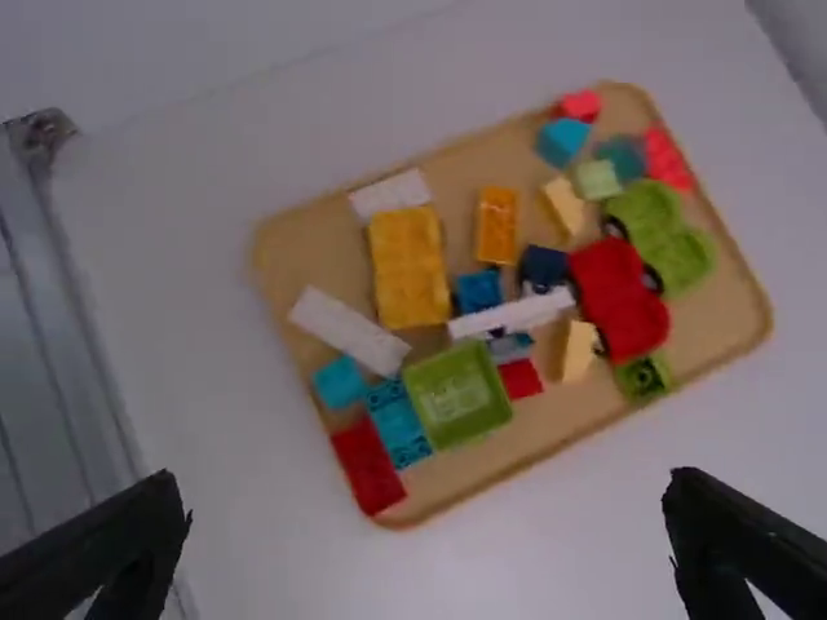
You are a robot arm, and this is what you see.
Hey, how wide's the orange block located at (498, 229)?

3.6 cm

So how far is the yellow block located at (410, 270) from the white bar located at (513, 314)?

8.6 cm

